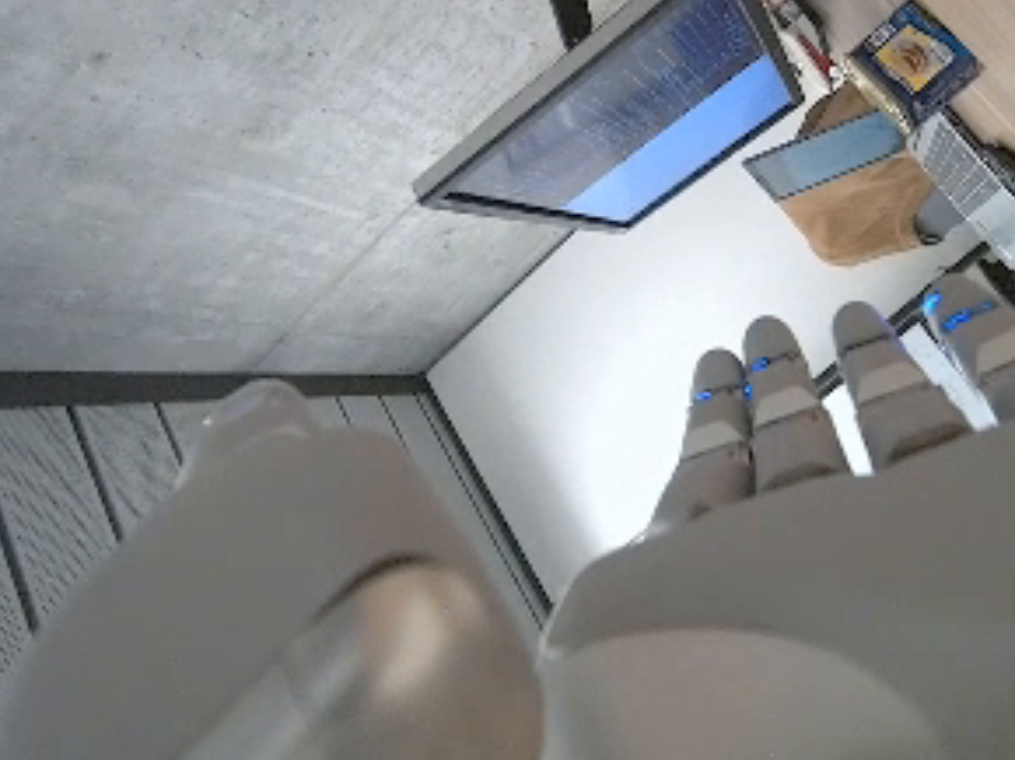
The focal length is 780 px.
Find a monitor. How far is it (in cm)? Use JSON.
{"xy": [663, 92], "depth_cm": 87.8}
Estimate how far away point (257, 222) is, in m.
1.699
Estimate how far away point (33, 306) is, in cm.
149.8
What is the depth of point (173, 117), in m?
1.363
